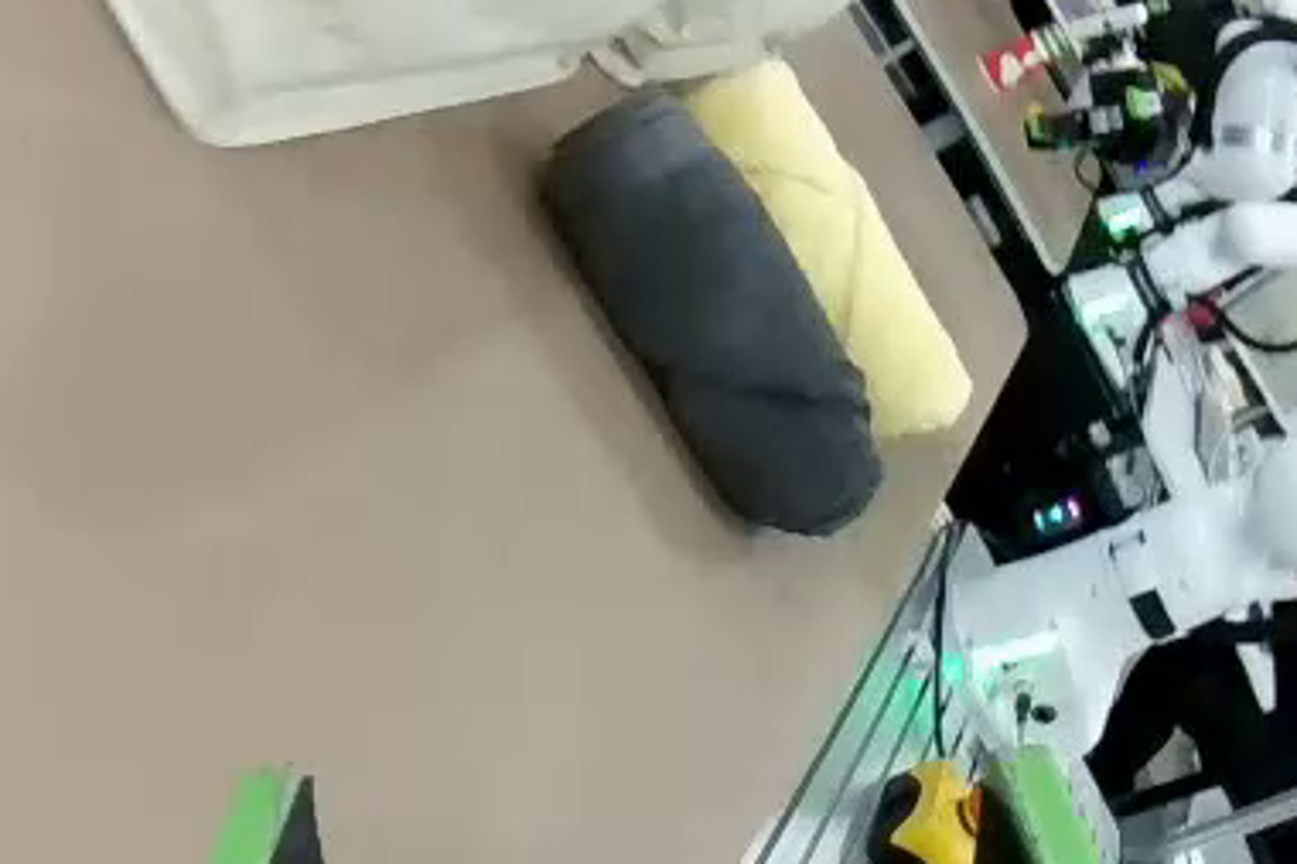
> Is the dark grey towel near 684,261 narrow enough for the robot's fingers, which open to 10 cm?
Yes
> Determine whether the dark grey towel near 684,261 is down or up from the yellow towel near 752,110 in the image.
down
